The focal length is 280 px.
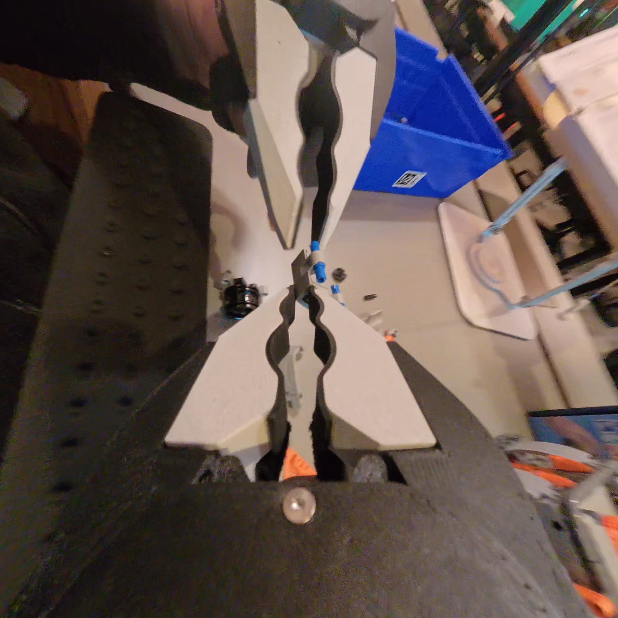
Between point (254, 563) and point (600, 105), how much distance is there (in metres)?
0.528

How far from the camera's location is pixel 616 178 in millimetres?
287

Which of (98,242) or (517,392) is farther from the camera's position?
(517,392)

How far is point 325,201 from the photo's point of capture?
0.143 meters

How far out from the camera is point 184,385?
0.251ft

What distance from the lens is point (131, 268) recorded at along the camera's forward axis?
200 millimetres

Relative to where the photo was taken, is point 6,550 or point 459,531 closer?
point 459,531

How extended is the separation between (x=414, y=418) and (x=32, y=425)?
0.198m

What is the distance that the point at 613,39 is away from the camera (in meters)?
0.358

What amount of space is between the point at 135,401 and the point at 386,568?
179 mm

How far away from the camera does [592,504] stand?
184 mm

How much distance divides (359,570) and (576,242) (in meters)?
3.312

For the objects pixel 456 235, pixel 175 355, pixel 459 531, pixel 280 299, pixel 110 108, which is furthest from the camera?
pixel 456 235

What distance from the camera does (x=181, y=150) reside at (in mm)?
261

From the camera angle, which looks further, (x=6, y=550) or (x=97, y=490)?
(x=6, y=550)

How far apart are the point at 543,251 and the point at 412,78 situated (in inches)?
16.80

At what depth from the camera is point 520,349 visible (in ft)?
1.364

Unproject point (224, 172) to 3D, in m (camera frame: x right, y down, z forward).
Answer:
(-0.092, -0.148, 0.299)

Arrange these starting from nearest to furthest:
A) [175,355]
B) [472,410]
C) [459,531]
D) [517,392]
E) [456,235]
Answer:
[459,531]
[175,355]
[472,410]
[517,392]
[456,235]

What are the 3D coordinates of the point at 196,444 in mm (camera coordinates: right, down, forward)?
(-26, 31, 62)

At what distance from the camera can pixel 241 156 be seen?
318mm

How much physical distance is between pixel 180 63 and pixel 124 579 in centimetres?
26.7

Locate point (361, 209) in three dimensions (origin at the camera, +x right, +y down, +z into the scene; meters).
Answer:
(0.071, -0.137, 0.380)
